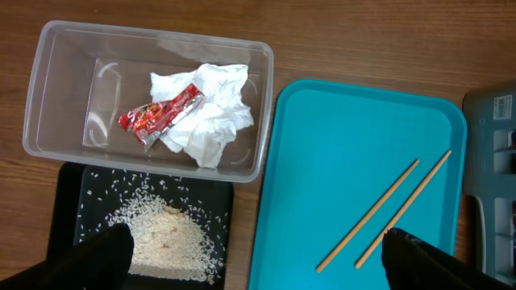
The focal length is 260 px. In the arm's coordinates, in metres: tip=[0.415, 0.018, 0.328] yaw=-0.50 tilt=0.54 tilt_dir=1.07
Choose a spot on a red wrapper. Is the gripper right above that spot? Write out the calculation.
Red wrapper: at (160, 115)
Spot straight below the gripper: (257, 183)
Error right in the picture ~ -0.152 m
Error up in the picture ~ 0.104 m
Picture right, in the arm's axes = (cos(yaw), sin(yaw)) = (cos(-0.50), sin(-0.50)) = (0.878, -0.479)
Picture up, in the arm's axes = (-sin(yaw), cos(yaw)) = (0.479, 0.878)
Move = error right * picture right + error up * picture up = -0.152 * (0.878, -0.479) + 0.104 * (0.479, 0.878) = (-0.084, 0.164) m
New position = tip + move = (0.415, 0.018) + (-0.084, 0.164) = (0.331, 0.182) m
Length of the move = sqrt((-0.084)**2 + 0.164**2) = 0.184 m
Lined up (within 0.02 m)? 0.184 >= 0.02, so no
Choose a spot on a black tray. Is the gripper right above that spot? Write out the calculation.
Black tray: at (69, 210)
Spot straight below the gripper: (257, 183)
Error right in the picture ~ -0.301 m
Error up in the picture ~ -0.047 m
Picture right, in the arm's axes = (cos(yaw), sin(yaw)) = (cos(-0.50), sin(-0.50)) = (0.878, -0.479)
Picture up, in the arm's axes = (-sin(yaw), cos(yaw)) = (0.479, 0.878)
Move = error right * picture right + error up * picture up = -0.301 * (0.878, -0.479) + (-0.047) * (0.479, 0.878) = (-0.287, 0.103) m
New position = tip + move = (0.415, 0.018) + (-0.287, 0.103) = (0.128, 0.121) m
Length of the move = sqrt((-0.287)**2 + 0.103**2) = 0.305 m
Lined up (within 0.02 m)? 0.305 >= 0.02, so no
